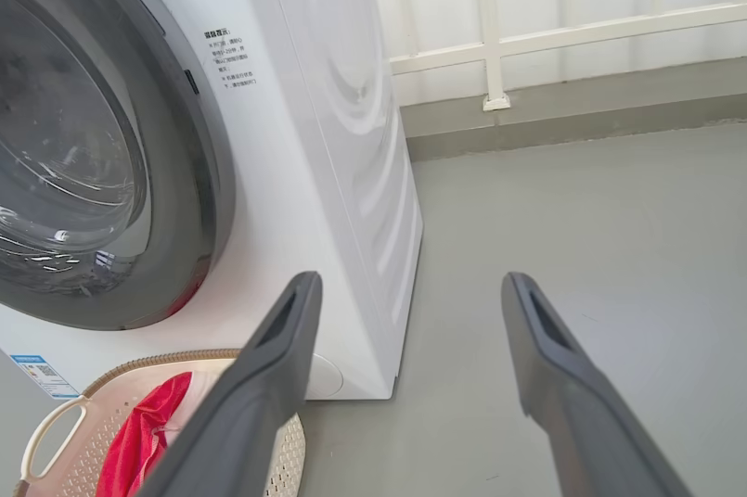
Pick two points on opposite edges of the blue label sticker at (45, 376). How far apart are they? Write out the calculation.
True size ≈ 10.6 cm
Opposite edges: (23, 355), (69, 399)
Apparent size = sqrt((69 - 23)^2 + (399 - 355)^2) = 64 px
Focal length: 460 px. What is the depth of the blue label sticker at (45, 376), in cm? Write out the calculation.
Depth = focal length * true size / apparent size = 460 * 10.6 / 64 = 76.2 cm
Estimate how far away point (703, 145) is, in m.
1.06
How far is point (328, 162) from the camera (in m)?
0.48
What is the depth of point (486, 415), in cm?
62.3
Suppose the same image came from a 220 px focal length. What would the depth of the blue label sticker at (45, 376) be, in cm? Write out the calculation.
Depth = focal length * true size / apparent size = 220 * 10.6 / 64 = 36.4 cm
